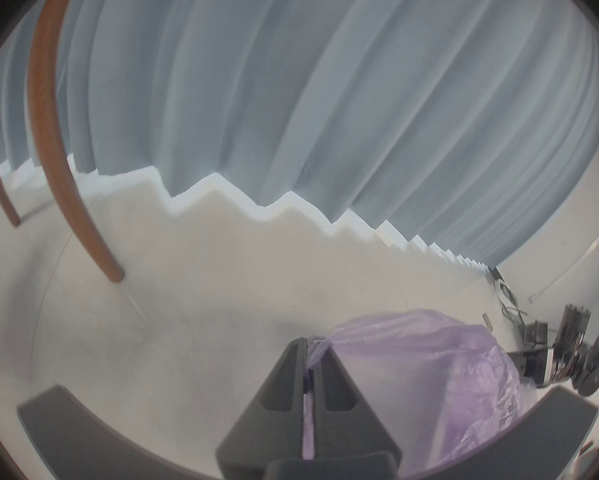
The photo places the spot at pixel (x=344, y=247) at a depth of 0.503 metres.
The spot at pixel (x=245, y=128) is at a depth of 0.336 metres.
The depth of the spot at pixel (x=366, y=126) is 0.346 metres.
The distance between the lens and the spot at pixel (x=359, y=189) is 0.425 metres.
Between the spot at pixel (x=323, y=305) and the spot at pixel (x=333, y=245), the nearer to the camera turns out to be the spot at pixel (x=323, y=305).
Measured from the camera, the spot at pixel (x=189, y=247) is 0.305 metres away.
